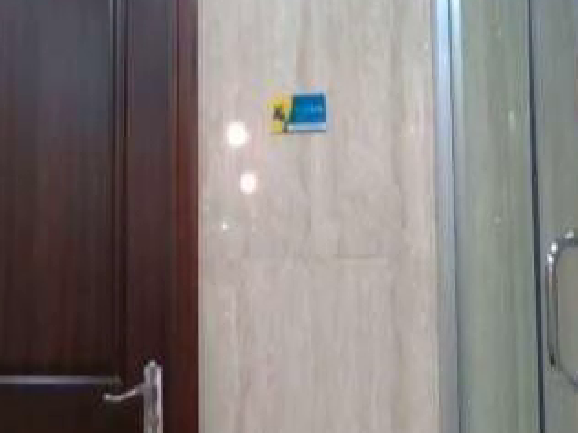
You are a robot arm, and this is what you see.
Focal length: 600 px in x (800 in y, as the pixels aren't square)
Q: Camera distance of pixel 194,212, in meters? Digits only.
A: 1.282
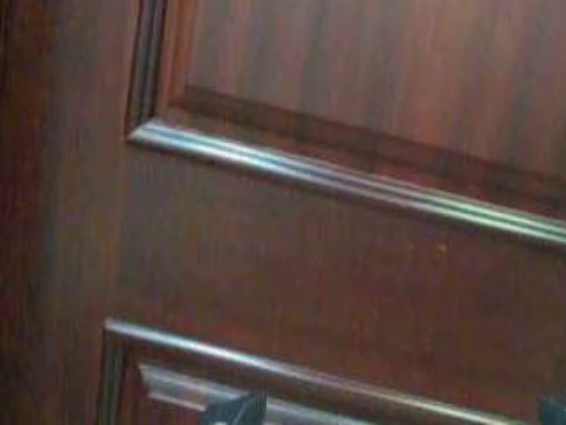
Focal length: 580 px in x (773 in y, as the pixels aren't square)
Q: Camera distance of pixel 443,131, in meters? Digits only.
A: 0.480
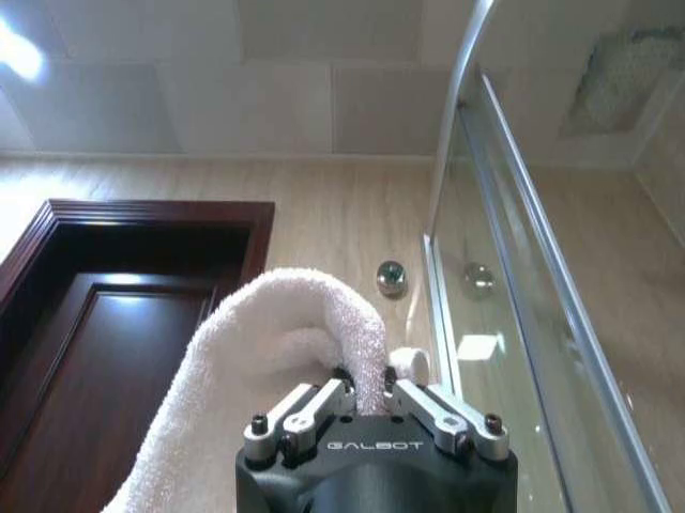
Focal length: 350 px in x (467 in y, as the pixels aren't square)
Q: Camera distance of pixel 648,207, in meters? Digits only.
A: 1.176
